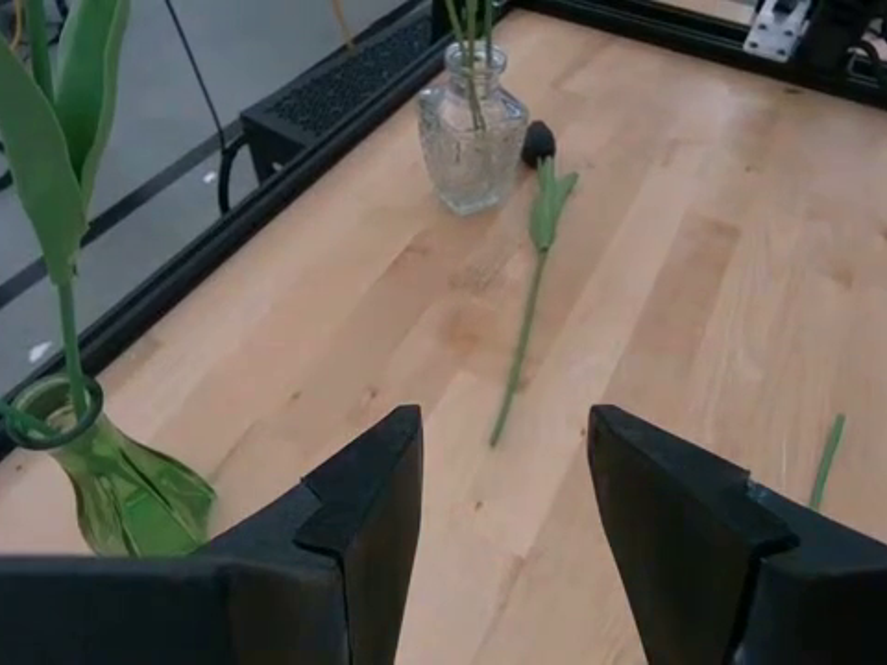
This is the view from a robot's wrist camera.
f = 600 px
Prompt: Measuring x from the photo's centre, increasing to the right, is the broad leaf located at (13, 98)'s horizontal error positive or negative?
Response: negative

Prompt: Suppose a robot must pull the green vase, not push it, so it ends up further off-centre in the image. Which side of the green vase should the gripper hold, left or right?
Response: left

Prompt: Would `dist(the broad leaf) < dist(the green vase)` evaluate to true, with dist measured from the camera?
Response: yes

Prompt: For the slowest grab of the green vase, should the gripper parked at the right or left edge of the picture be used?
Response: right

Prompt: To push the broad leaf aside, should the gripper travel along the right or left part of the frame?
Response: left

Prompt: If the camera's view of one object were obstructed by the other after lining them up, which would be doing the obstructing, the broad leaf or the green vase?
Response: the broad leaf

